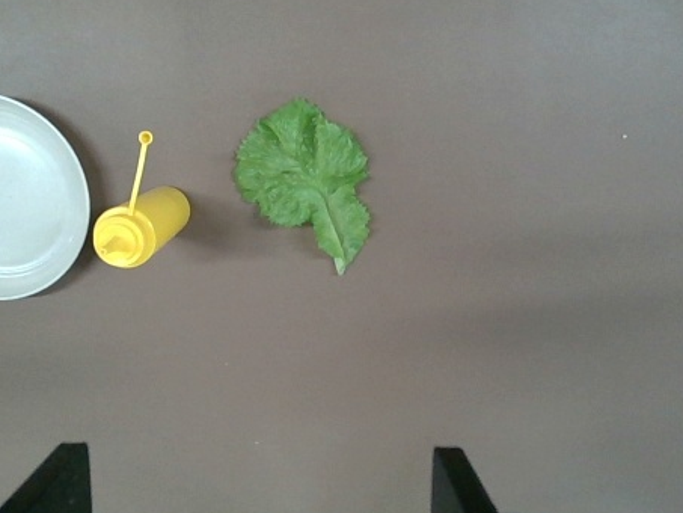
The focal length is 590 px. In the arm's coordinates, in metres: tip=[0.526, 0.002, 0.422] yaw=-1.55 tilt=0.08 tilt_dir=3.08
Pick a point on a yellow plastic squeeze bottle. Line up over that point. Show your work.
Yellow plastic squeeze bottle: at (131, 230)
Spot straight below the gripper: (292, 226)
Offset right in the picture ≈ -0.115 m
Offset up in the picture ≈ 0.022 m
Picture right, in the arm's axes = (cos(yaw), sin(yaw)) = (cos(-1.55), sin(-1.55)) = (0.021, -1.000)
Picture up, in the arm's axes = (-sin(yaw), cos(yaw)) = (1.000, 0.021)
Move = offset right × picture right + offset up × picture up = -0.115 × (0.021, -1.000) + 0.022 × (1.000, 0.021) = (0.020, 0.115) m
Target = tip + move = (0.526, 0.002) + (0.020, 0.115) = (0.546, 0.117) m
Length of the move = √(0.020² + 0.115²) = 0.117 m
Lined up before moving (within 0.02 m)? 0.117 ≥ 0.02, so no
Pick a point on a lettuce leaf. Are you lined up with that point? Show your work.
Lettuce leaf: at (299, 169)
Spot straight below the gripper: (292, 226)
Offset right in the picture ≈ 0.007 m
Offset up in the picture ≈ 0.057 m
Picture right, in the arm's axes = (cos(yaw), sin(yaw)) = (cos(-1.55), sin(-1.55)) = (0.021, -1.000)
Picture up, in the arm's axes = (-sin(yaw), cos(yaw)) = (1.000, 0.021)
Move = offset right × picture right + offset up × picture up = 0.007 × (0.021, -1.000) + 0.057 × (1.000, 0.021) = (0.057, -0.006) m
Target = tip + move = (0.526, 0.002) + (0.057, -0.006) = (0.583, -0.004) m
Length of the move = √(0.057² + (-0.006)²) = 0.057 m
Lined up (within 0.02 m)? 0.057 ≥ 0.02, so no
